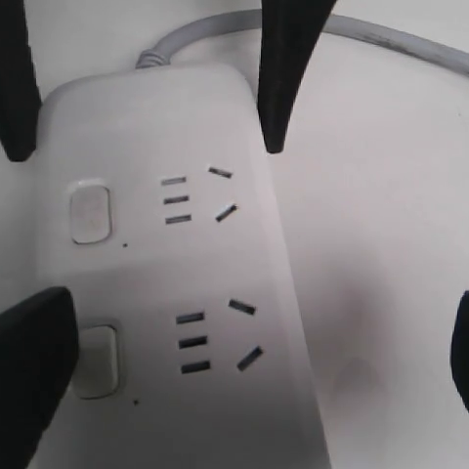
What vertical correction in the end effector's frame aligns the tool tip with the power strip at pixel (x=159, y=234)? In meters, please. 0.023 m up
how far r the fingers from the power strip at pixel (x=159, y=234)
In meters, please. 0.041 m
